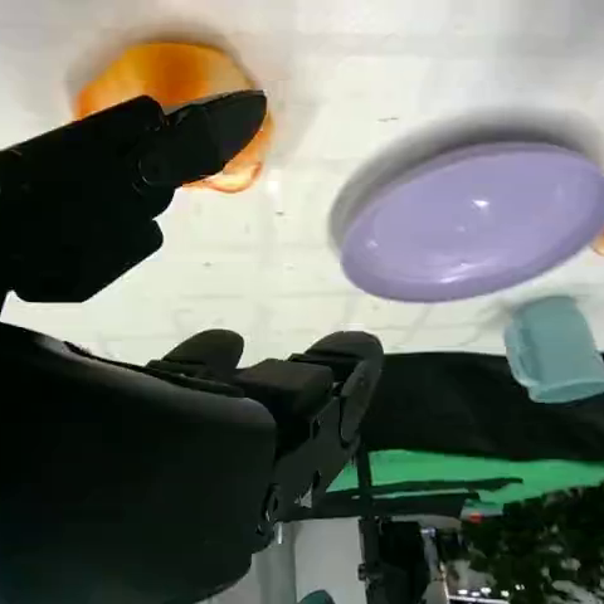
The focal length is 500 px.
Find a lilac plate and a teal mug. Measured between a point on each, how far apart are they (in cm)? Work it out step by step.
Lilac plate: pixel (482, 217), depth ≈ 37.2 cm
Teal mug: pixel (553, 355), depth ≈ 50.2 cm
Difference across the image ≈ 17.2 cm
Depth difference = 50.2 - 37.2 = 13.0 cm
Total distance = √(difference across the image² + depth difference²) = √(17.2² + 13.0²) = 21.6 cm
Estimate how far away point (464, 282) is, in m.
0.440
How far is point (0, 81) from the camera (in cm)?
23.8
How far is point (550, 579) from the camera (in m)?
3.516
